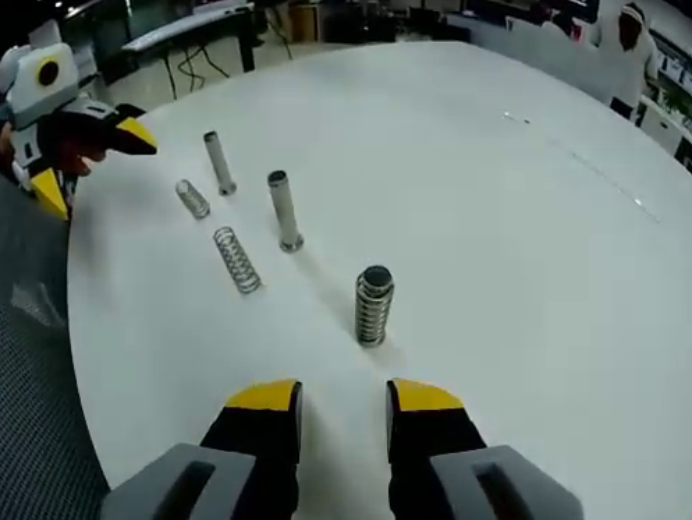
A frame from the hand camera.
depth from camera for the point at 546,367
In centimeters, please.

13.8

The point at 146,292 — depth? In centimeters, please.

17.6

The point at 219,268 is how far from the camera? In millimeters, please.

189

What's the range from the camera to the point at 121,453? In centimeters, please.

10.4

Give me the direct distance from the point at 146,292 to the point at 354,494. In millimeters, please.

184

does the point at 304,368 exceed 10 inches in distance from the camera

nope

